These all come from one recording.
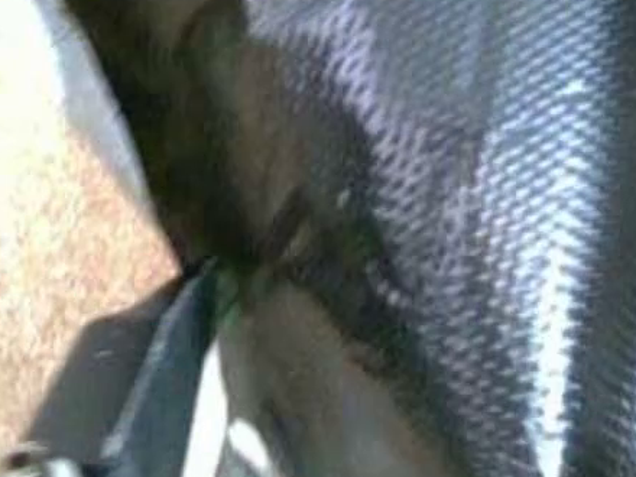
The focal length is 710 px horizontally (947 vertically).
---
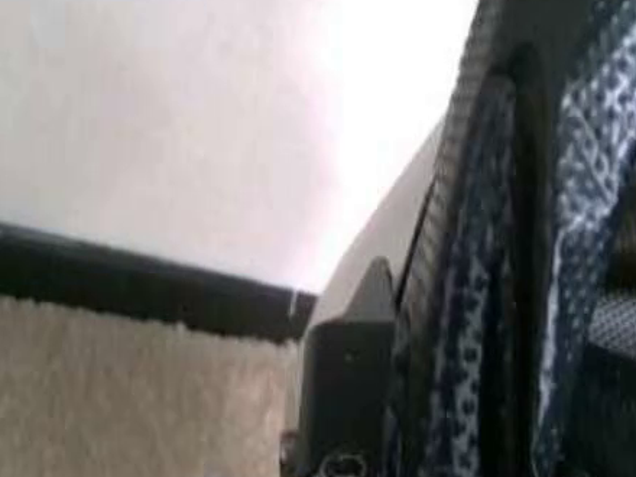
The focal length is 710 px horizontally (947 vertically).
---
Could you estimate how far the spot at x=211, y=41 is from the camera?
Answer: 415 mm.
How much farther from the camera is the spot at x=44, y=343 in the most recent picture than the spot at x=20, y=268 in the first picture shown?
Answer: 186 mm.
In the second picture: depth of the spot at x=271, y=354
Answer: 630 mm.
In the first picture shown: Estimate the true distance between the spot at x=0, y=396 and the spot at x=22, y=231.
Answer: 59 mm.
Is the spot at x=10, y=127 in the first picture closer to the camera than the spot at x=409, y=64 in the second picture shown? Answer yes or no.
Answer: Yes.
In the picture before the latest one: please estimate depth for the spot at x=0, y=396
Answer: 307 mm.
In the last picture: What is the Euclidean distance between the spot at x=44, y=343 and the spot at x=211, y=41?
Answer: 220 mm.
